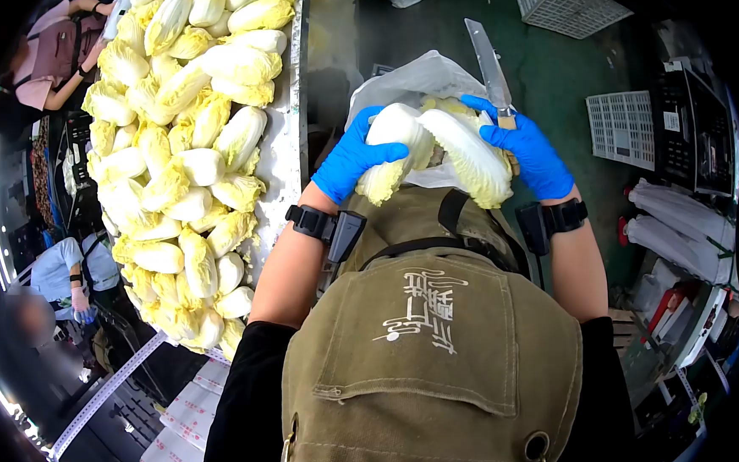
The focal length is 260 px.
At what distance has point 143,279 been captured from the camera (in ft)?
1.539

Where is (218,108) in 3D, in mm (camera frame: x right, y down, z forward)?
(-298, -249, 412)

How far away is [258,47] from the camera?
35.1 centimetres

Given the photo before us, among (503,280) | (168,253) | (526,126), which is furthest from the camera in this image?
(168,253)

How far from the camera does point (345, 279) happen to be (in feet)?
0.781

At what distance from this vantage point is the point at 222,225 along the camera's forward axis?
0.499 meters

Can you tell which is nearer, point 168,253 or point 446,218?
point 446,218

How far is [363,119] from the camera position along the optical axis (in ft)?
1.065

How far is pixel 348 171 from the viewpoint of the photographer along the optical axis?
313 mm

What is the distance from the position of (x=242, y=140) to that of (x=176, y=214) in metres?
0.226

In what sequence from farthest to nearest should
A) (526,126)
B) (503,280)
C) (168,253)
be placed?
(168,253) → (526,126) → (503,280)

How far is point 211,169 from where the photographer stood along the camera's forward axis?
0.416m

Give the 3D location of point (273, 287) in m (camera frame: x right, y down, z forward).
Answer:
(-0.122, 0.072, 0.312)

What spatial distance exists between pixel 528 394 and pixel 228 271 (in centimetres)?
62.2

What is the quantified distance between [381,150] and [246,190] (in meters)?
0.313

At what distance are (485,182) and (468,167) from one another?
26 millimetres

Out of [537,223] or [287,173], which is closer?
[537,223]

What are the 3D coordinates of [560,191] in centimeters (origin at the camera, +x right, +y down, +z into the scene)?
(23.5, -5.0, 25.4)

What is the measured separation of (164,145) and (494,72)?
60.8 cm

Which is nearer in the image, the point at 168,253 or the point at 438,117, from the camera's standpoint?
the point at 438,117

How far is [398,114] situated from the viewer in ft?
0.953

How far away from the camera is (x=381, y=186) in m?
0.339

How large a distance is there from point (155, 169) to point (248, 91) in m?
0.260
